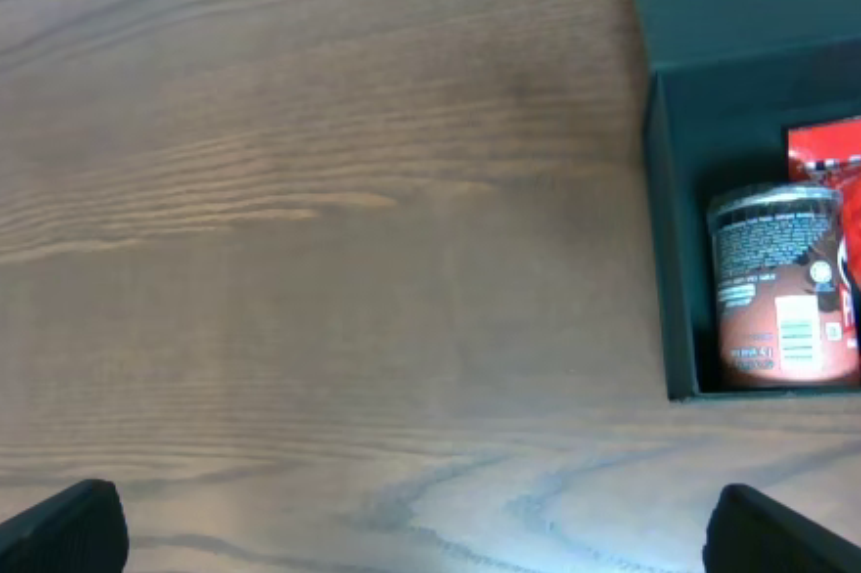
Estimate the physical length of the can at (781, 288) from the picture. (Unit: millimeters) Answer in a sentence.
The object referred to as the can at (781, 288) is roughly 102 mm long.

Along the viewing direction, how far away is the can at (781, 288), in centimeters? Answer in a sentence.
In camera coordinates, the can at (781, 288) has a depth of 31.8 cm.

